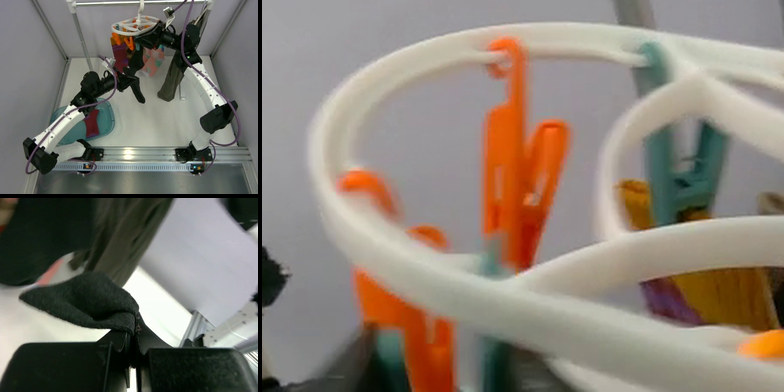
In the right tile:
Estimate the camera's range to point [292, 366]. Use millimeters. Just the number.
852
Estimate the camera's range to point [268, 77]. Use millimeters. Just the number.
679
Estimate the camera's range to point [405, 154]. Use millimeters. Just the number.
750
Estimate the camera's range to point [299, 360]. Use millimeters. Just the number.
849
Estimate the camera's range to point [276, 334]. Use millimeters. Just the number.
823
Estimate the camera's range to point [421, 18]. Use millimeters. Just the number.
688
